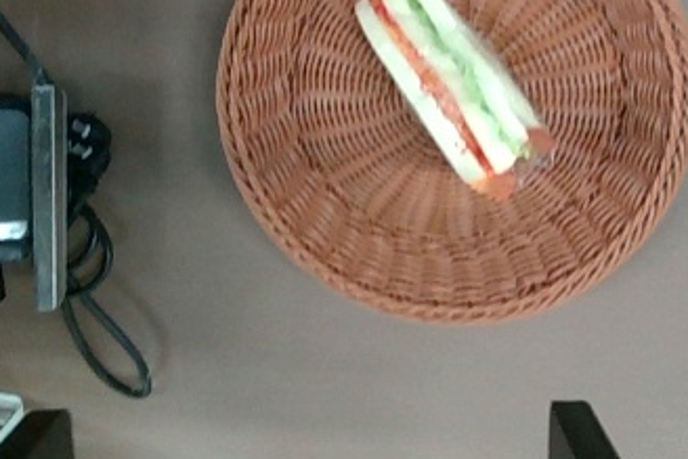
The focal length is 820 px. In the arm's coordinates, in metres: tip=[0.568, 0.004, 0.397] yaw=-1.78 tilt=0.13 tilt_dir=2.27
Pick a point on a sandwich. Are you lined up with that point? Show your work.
Sandwich: pixel (447, 74)
Spot straight below the gripper: (436, 96)
Offset right in the image ≈ 0.006 m
Offset up in the image ≈ 0.011 m
Image right, in the arm's axes = (cos(yaw), sin(yaw)) = (cos(-1.78), sin(-1.78)) = (-0.208, -0.978)
Image up, in the arm's axes = (-sin(yaw), cos(yaw)) = (0.978, -0.208)
Move = offset right * image right + offset up * image up = 0.006 * (-0.208, -0.978) + 0.011 * (0.978, -0.208) = (0.010, -0.008) m
Target = tip + move = (0.568, 0.004) + (0.010, -0.008) = (0.578, -0.004) m
Distance to move = sqrt(0.010^2 + (-0.008)^2) = 0.013 m
Lined up (within 0.02 m)? 0.013 < 0.02, so yes
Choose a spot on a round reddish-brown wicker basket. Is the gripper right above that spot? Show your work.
Round reddish-brown wicker basket: pixel (292, 175)
Spot straight below the gripper: (436, 96)
Offset right in the image ≈ -0.101 m
Offset up in the image ≈ -0.069 m
Image right, in the arm's axes = (cos(yaw), sin(yaw)) = (cos(-1.78), sin(-1.78)) = (-0.208, -0.978)
Image up, in the arm's axes = (-sin(yaw), cos(yaw)) = (0.978, -0.208)
Move = offset right * image right + offset up * image up = -0.101 * (-0.208, -0.978) + (-0.069) * (0.978, -0.208) = (-0.046, 0.113) m
Target = tip + move = (0.568, 0.004) + (-0.046, 0.113) = (0.522, 0.117) m
Distance to move = sqrt((-0.046)^2 + 0.113^2) = 0.122 m
Lined up (within 0.02 m)? 0.122 >= 0.02, so no
